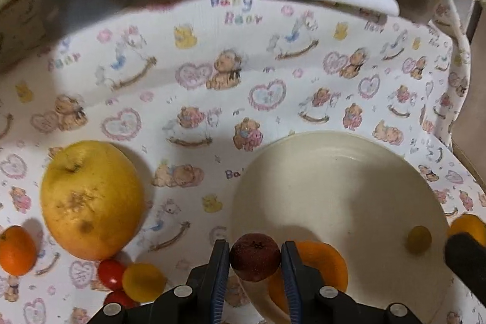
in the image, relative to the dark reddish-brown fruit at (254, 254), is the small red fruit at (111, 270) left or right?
left
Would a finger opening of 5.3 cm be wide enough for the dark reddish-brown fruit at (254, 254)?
yep
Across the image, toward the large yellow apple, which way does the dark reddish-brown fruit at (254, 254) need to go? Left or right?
left
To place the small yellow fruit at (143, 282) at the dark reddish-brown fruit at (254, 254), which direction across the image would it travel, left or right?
right
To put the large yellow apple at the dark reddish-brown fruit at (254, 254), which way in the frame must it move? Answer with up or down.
down
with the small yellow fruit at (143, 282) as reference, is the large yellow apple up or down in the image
up
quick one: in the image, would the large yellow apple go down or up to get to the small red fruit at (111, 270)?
down
